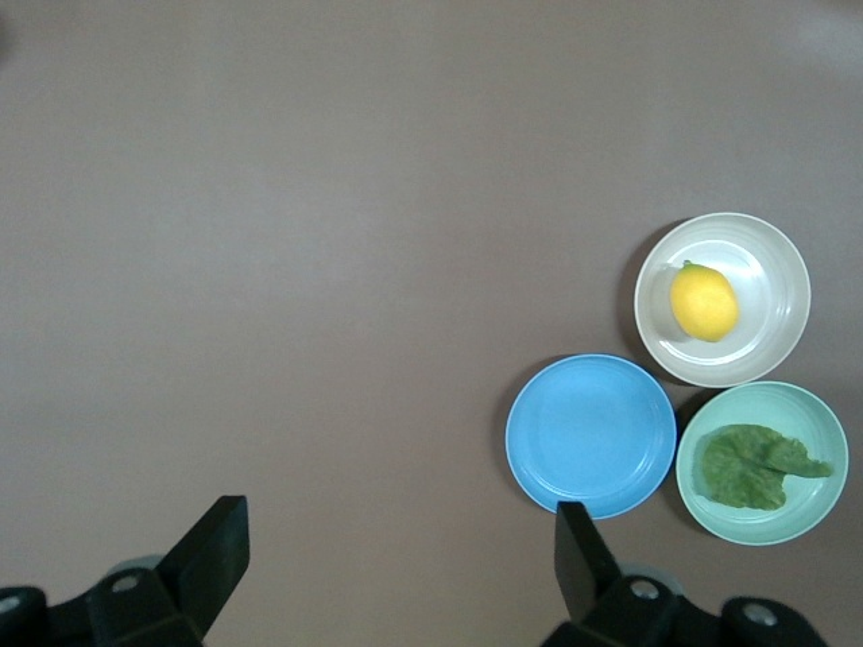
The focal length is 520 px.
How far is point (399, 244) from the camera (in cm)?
61.2
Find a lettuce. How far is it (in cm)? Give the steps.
Location: (747, 458)
Opposite edges: (701, 467), (831, 467)
Size in pixels = 831 - 701 = 130 px
True size ≈ 15.0 cm
Distance = focal length * true size / size in pixels = 520 * 15.0 / 130 = 60.0 cm
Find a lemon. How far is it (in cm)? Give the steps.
Location: (705, 309)
Opposite edges: (693, 336), (715, 269)
Size in pixels = sqrt((715 - 693)^2 + (336 - 269)^2) = 71 px
True size ≈ 7.4 cm
Distance = focal length * true size / size in pixels = 520 * 7.4 / 71 = 54.2 cm
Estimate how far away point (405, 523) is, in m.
0.645
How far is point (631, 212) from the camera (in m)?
0.604
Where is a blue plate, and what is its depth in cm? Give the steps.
Location: (591, 427)
Opposite edges: (507, 421), (675, 448)
Size in pixels = sqrt((675 - 507)^2 + (448 - 421)^2) = 170 px
True size ≈ 20.0 cm
Distance = focal length * true size / size in pixels = 520 * 20.0 / 170 = 61.2 cm
